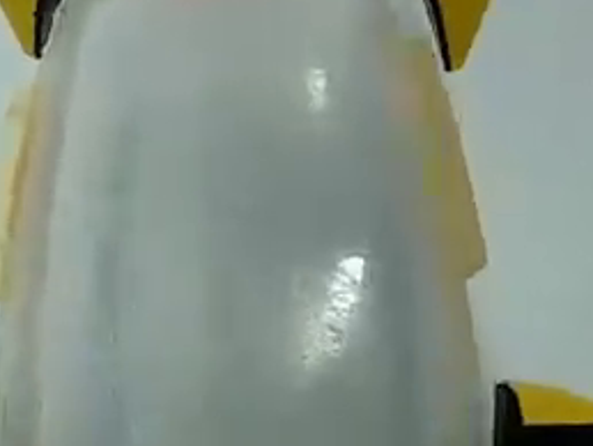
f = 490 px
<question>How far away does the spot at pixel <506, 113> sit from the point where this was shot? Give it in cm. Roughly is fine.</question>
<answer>19 centimeters</answer>
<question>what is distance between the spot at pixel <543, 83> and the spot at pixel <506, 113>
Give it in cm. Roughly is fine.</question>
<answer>3 centimeters</answer>
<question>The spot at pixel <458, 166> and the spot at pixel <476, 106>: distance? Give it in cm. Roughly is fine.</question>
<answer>3 centimeters</answer>
